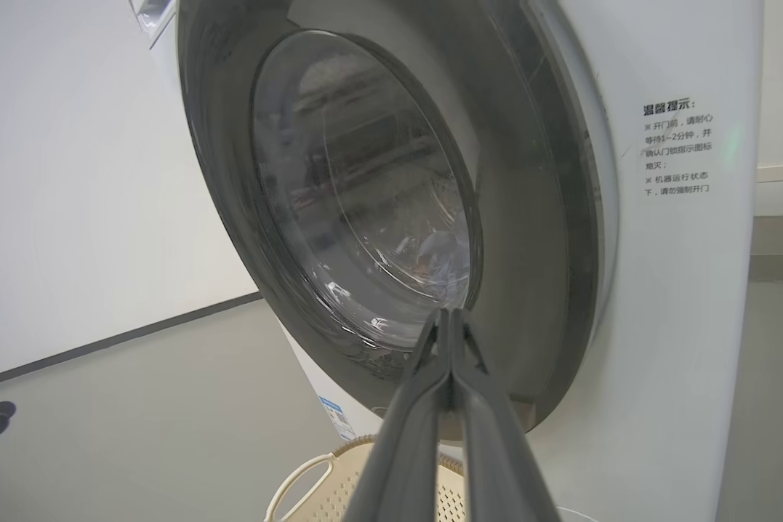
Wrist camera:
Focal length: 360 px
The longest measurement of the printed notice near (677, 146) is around 44 millimetres.
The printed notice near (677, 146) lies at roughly 158 millimetres from the camera.
